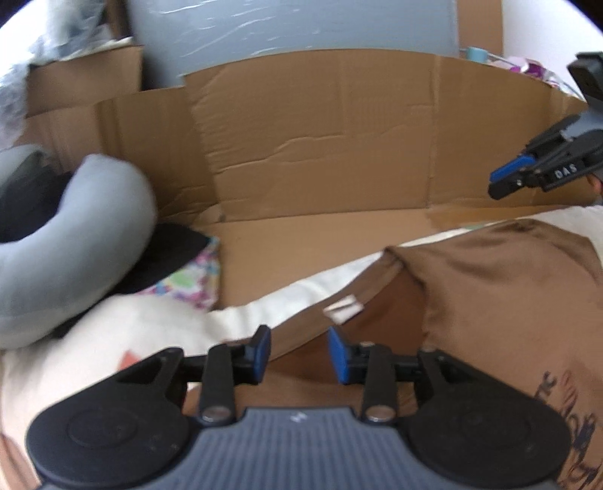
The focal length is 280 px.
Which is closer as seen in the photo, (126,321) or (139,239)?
(126,321)

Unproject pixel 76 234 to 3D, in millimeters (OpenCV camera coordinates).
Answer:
(-173, -22, 164)

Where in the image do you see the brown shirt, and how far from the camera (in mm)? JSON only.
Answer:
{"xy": [501, 287], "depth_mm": 215}

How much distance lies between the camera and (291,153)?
0.315m

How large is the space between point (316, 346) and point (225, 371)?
12.7 cm

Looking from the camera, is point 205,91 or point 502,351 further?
point 205,91

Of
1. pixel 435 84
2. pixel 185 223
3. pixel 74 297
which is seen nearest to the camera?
pixel 74 297

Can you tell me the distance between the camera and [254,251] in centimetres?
32.7

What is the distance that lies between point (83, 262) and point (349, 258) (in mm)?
258

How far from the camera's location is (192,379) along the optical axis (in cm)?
8.8

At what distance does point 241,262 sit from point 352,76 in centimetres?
24.7

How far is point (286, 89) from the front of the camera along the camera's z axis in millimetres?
261

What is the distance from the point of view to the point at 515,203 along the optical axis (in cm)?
33.1

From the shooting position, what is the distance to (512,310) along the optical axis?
0.195 m

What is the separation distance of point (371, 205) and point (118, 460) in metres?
0.367

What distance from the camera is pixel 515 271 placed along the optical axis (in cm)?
22.3

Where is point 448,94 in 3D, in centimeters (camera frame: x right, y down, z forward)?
(17.7, -19.9, 25.1)

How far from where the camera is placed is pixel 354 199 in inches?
13.91
